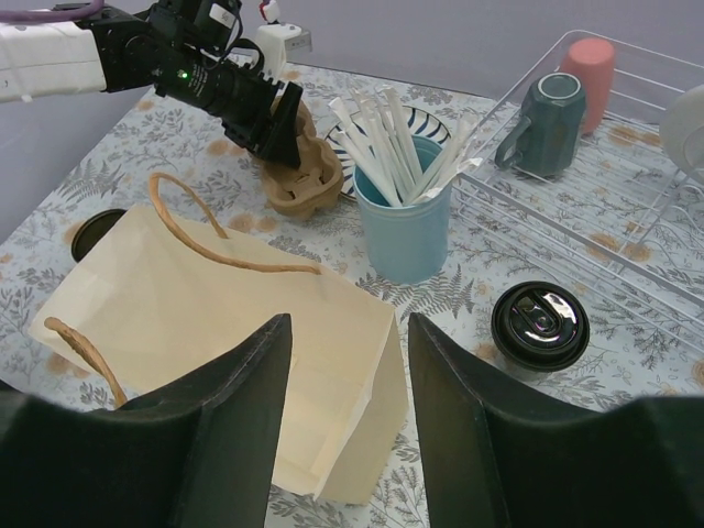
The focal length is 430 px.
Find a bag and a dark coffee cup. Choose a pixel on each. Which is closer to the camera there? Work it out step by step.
Bag: pixel (162, 301), depth ≈ 36.0 cm
Dark coffee cup: pixel (539, 147), depth ≈ 55.4 cm
Depths: 36.0 < 55.4
Closer to the camera: bag
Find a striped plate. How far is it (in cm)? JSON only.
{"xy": [424, 123], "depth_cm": 68.6}
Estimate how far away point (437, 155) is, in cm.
47.8
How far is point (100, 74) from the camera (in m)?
0.372
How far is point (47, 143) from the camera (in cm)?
75.3
